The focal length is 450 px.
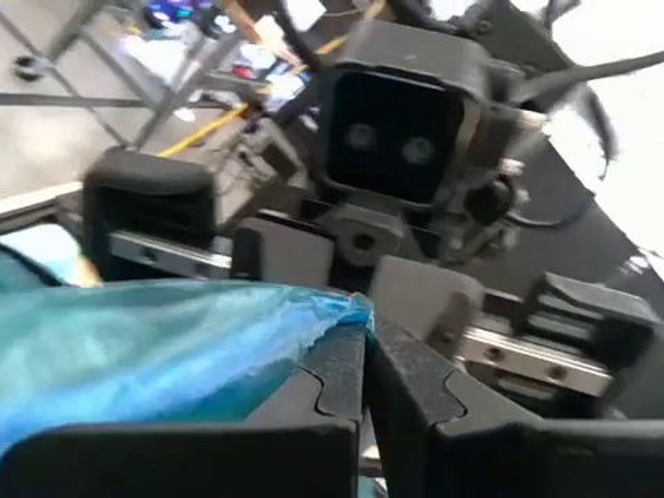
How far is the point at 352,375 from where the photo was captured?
7.1cm

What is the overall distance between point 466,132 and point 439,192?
0.023m

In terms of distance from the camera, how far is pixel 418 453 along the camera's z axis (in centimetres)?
6.4

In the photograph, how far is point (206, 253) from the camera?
0.158 m

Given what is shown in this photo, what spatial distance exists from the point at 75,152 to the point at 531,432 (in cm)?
253.9

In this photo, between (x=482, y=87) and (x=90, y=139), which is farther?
(x=90, y=139)

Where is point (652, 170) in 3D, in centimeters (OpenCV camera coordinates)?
(234.9, -57.4, 330.3)

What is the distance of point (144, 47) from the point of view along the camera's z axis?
2469 millimetres

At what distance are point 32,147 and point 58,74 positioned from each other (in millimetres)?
887

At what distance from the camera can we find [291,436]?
0.034 m

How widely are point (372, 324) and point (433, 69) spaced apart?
81mm

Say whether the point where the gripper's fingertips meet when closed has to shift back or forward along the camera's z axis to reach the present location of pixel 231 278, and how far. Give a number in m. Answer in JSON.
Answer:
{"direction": "forward", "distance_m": 0.032}

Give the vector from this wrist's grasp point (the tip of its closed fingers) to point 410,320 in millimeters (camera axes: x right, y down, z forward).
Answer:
(13, 0, 16)

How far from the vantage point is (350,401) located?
0.063m

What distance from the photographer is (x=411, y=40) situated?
5.63 inches

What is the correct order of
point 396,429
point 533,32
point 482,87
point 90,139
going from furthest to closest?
point 90,139 > point 533,32 > point 482,87 > point 396,429

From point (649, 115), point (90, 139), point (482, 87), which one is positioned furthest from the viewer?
point (649, 115)

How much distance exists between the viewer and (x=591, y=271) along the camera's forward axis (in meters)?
2.559

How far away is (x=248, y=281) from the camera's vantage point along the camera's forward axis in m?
0.128

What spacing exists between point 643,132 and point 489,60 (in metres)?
3.958

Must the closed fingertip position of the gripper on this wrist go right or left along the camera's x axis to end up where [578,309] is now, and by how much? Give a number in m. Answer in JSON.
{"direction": "right", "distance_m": 0.070}

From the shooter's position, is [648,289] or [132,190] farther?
[648,289]

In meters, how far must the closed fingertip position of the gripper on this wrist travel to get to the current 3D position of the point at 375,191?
0.064

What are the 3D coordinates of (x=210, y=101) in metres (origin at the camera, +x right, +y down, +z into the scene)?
(-0.844, -1.025, 3.106)

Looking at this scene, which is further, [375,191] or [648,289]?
[648,289]

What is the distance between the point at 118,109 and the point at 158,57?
1.880 ft

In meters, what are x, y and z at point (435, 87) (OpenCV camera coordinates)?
(0.030, -0.047, 0.130)
